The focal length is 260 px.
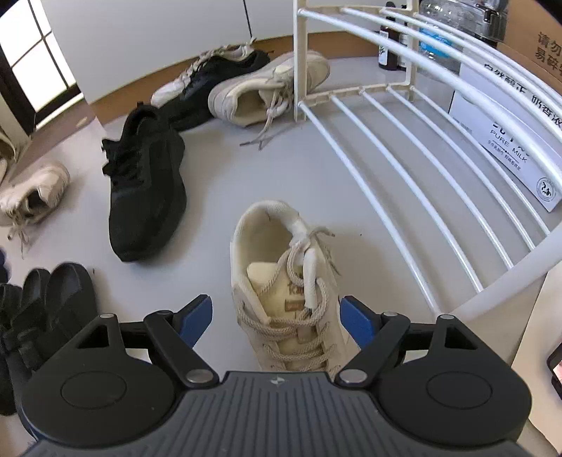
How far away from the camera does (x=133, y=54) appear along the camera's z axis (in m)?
0.46

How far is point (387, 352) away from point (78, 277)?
382 millimetres

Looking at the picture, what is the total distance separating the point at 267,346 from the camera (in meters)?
0.18

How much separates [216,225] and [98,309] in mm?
212

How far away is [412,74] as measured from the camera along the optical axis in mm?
400

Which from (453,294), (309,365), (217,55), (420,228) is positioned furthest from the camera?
(217,55)

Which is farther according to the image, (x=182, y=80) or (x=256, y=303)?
(x=182, y=80)

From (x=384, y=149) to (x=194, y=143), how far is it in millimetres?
339

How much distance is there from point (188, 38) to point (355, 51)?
0.47 meters

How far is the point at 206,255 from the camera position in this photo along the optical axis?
318 mm

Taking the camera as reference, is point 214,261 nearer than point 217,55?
Yes

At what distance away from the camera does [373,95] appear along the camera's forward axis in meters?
0.48

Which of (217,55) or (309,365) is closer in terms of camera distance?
(309,365)

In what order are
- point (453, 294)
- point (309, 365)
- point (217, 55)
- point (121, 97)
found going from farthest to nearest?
1. point (121, 97)
2. point (217, 55)
3. point (453, 294)
4. point (309, 365)

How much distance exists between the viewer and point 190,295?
0.954ft

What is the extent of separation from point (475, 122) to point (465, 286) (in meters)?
0.34

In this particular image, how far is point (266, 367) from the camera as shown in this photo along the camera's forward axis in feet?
0.59

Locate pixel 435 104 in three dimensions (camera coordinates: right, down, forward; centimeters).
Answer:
(30.1, -25.4, 38.5)

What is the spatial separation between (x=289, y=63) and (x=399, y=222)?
346mm

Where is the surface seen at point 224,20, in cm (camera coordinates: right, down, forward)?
(-12.9, -52.9, 46.1)

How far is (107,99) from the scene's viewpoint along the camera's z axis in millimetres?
543

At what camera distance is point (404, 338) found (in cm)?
7.3

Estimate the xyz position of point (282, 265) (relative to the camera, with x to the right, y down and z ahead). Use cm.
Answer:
(0.4, 2.2, 20.0)
